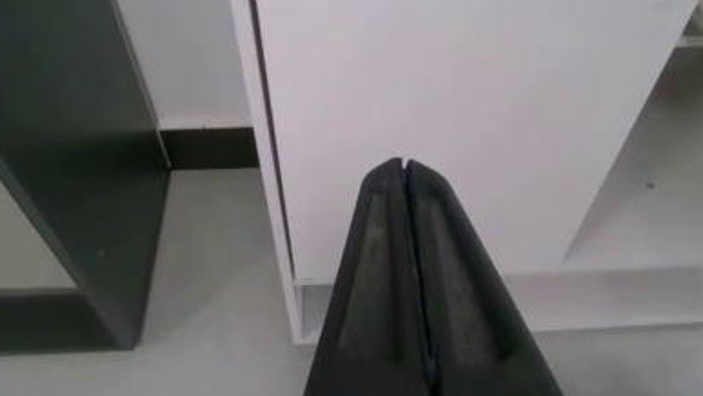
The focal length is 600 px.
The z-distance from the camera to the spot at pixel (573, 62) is 13.2 in.
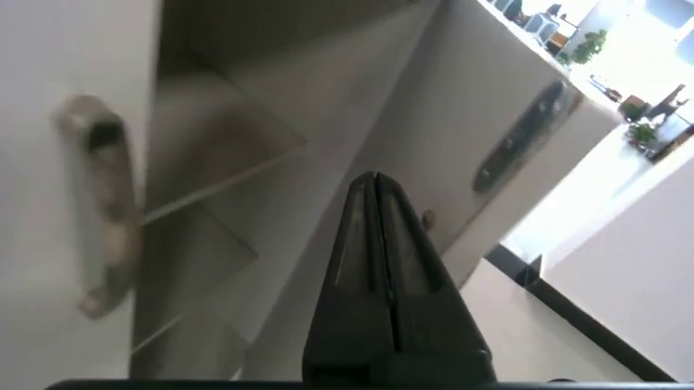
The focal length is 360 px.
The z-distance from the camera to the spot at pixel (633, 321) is 40.9 in.
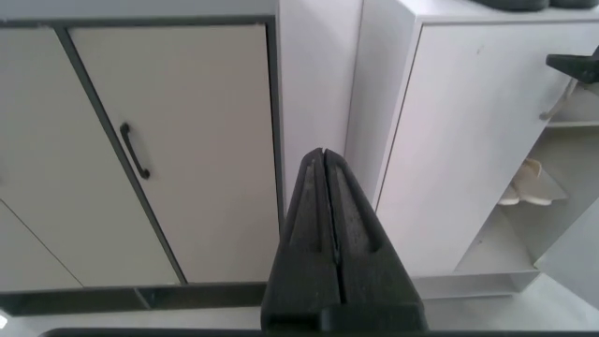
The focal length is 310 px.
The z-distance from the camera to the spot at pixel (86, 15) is 13.3 in.
